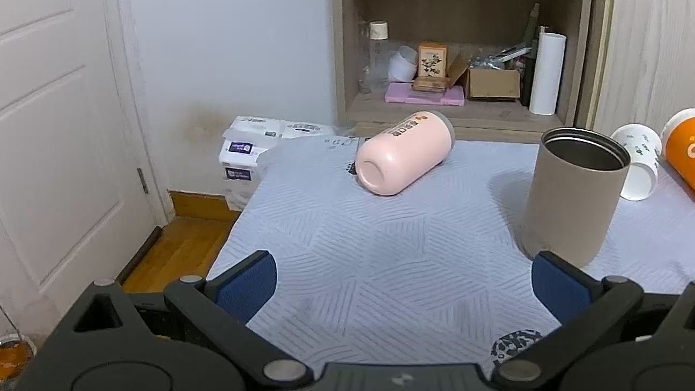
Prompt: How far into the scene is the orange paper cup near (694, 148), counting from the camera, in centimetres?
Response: It's roughly 41.2 cm from the lens.

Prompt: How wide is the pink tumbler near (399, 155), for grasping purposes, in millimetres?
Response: Best guess: 60 mm.

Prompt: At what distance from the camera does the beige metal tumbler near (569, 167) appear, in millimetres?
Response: Roughly 270 mm.

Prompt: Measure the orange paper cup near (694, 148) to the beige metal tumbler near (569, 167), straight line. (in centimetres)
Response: It's about 29.5 cm.

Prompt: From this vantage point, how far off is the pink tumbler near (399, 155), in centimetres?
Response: It's 39.0 cm away.

